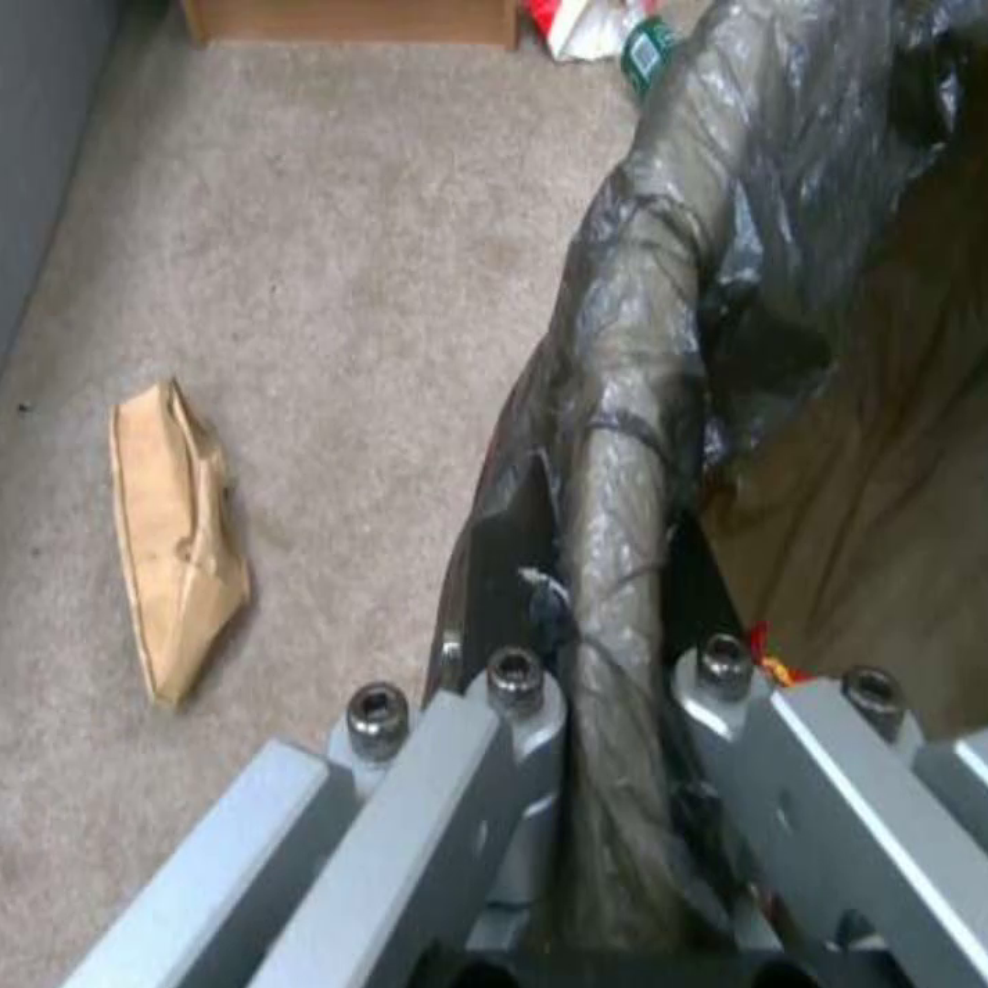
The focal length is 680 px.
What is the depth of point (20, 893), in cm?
45.3
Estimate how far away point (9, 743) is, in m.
0.494
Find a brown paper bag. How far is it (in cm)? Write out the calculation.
Location: (187, 572)
Edge pixels: (121, 551), (229, 532)
Apparent size = sqrt((229 - 121)^2 + (551 - 532)^2) = 110 px
Actual size ≈ 8.4 cm
Depth = focal length * actual size / apparent size = 680 * 8.4 / 110 = 51.9 cm
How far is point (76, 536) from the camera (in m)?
0.564
